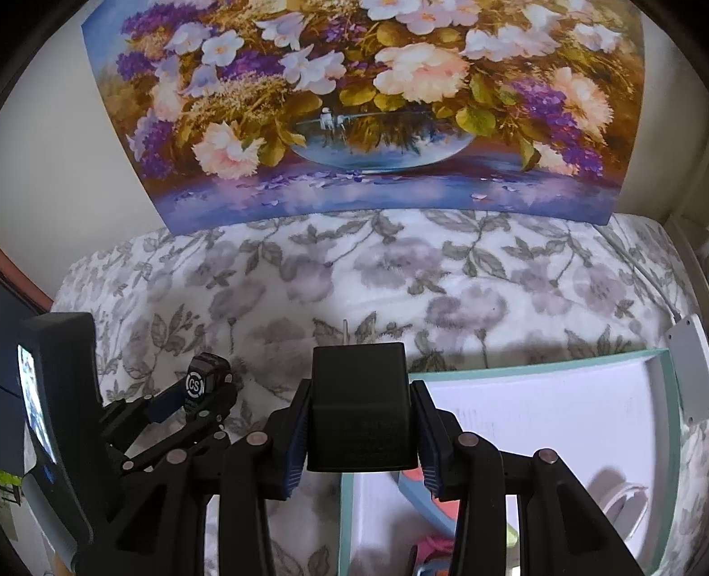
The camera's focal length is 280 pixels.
### For this image, is pixel (x=297, y=273) less than 0.43 meters away from the camera?
yes

### How far from the camera would you say the box seen at (x=571, y=409) is? Reply in plain English.
The camera is 0.148 meters from the box seen at (x=571, y=409).

### How far is the painting seen at (x=354, y=110) from where the picture was taken? Reply in plain English.
About 0.209 meters from the camera.

